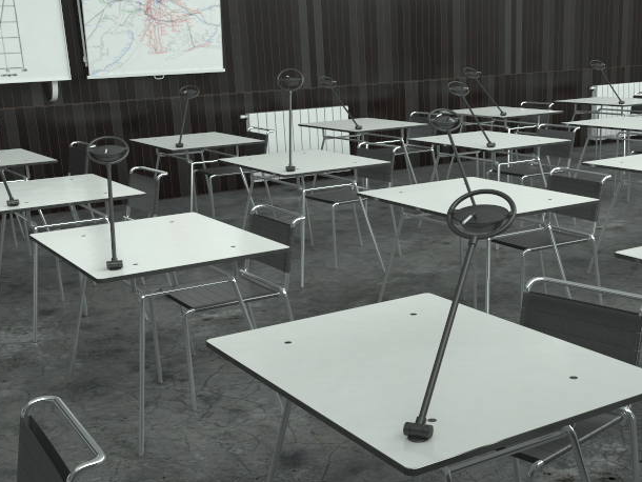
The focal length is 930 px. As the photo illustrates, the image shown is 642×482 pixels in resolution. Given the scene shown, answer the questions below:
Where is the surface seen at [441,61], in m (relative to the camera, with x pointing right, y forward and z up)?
(1.24, 9.57, 1.83)

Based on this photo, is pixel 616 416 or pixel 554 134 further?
pixel 554 134

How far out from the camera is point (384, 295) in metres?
5.04

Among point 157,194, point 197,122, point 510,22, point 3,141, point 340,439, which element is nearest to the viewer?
point 340,439

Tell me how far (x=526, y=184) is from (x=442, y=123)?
177 inches

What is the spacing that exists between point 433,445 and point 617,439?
1704mm

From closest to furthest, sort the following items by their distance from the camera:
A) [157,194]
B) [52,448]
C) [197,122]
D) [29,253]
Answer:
[52,448]
[157,194]
[29,253]
[197,122]

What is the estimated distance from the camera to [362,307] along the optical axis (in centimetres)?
256

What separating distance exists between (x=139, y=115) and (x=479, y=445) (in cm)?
682

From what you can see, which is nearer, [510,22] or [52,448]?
[52,448]

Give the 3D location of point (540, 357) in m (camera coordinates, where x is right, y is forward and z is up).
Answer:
(0.50, 2.12, -0.27)

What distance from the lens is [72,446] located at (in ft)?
11.0

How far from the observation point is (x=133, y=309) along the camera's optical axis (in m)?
4.99

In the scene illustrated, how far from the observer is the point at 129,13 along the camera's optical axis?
780 centimetres

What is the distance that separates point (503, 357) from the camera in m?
2.13

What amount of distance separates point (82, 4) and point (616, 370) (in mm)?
6511

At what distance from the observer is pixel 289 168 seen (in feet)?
16.9

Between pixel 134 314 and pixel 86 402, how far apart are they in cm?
120

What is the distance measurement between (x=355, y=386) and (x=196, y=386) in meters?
1.96

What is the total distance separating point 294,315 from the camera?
4.76 meters

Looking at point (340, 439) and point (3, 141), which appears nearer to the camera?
point (340, 439)

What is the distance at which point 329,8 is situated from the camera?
29.0 feet

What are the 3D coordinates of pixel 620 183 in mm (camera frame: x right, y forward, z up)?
(1646, 5062, 316)
